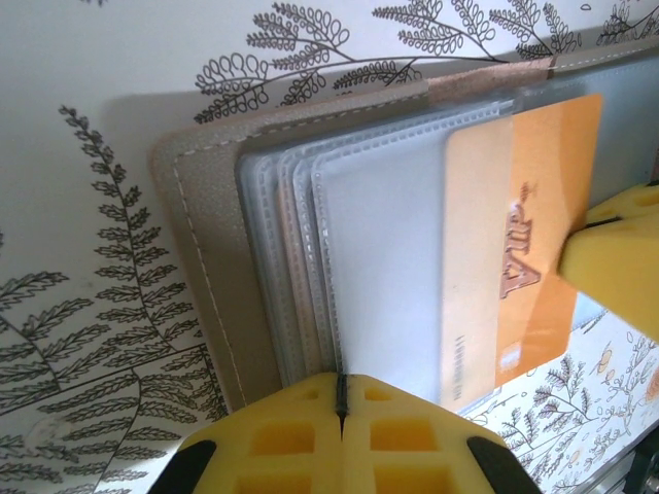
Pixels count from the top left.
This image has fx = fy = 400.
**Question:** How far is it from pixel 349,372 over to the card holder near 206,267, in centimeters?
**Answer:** ~4.1 centimeters.

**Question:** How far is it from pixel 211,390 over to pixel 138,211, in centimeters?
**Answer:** ~4.4 centimeters.

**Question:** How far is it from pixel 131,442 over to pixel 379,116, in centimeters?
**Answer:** ~8.7 centimeters.

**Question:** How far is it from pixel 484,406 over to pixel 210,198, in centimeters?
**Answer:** ~13.4 centimeters.

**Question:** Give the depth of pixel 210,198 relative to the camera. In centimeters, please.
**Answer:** ~7.5 centimeters.

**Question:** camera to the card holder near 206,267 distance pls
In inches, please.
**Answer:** ~3.1 inches.

